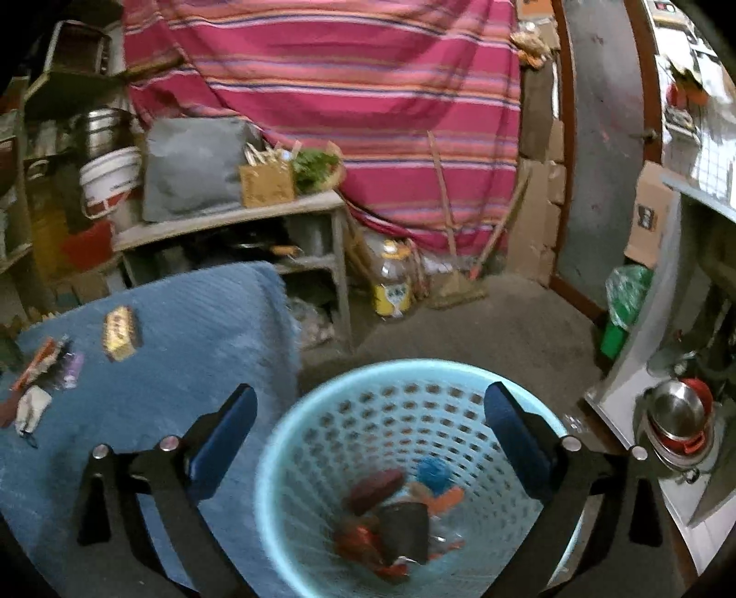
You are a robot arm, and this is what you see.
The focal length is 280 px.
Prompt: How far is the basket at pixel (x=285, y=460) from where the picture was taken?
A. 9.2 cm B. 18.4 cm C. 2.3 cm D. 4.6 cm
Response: B

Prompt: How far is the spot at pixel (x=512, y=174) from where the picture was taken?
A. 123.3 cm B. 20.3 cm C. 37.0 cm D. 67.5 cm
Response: A

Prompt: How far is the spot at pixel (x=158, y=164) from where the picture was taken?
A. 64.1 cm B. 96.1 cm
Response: A

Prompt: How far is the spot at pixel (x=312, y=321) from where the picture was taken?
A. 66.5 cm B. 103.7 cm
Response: B

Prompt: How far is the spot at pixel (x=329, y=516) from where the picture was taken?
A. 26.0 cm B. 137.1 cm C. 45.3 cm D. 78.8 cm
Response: A

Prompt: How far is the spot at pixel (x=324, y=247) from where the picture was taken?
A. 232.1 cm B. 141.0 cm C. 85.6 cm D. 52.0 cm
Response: C

